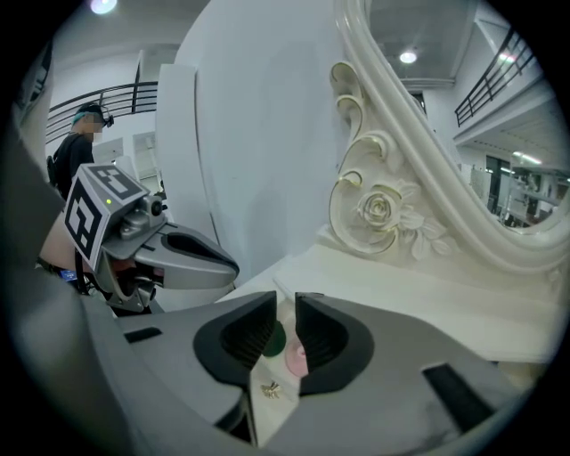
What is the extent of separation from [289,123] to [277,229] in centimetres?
29.6

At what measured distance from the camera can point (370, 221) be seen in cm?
17.8

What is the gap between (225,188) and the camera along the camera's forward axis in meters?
0.597

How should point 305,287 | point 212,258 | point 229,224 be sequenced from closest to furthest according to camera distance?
point 212,258 → point 305,287 → point 229,224

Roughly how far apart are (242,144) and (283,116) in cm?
19.8

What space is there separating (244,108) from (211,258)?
469mm

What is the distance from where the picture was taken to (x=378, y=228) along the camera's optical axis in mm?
172

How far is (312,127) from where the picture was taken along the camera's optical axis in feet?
0.787

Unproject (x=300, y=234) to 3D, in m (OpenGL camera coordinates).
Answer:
(0.041, -0.025, -0.362)

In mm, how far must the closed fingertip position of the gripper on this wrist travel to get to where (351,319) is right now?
64

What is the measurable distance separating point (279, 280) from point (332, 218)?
141 millimetres

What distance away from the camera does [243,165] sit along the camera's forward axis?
441 millimetres

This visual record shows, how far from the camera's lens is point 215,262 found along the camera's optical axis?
130mm

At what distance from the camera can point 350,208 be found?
21.3 centimetres

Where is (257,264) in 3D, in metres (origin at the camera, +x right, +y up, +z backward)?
(-0.128, -0.179, -0.603)

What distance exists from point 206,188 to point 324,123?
2.770ft

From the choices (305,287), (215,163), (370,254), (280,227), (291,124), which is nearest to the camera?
(305,287)

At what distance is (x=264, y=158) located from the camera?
14.29 inches

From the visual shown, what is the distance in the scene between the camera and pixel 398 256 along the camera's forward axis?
0.580 feet

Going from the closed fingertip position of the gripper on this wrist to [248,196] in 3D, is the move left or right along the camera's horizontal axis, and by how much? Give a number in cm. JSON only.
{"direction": "left", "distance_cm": 13.2}

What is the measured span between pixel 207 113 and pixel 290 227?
75.2 centimetres

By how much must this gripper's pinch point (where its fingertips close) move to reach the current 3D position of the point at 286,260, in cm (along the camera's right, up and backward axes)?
(1.0, -5.4, -29.6)

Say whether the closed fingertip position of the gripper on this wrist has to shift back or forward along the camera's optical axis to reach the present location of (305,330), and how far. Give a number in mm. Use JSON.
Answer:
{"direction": "back", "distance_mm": 20}

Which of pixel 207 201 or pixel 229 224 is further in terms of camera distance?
pixel 207 201

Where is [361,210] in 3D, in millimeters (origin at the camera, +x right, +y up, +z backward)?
(113, 22, -186)

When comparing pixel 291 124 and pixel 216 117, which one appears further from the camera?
pixel 216 117

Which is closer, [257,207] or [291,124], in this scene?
[291,124]
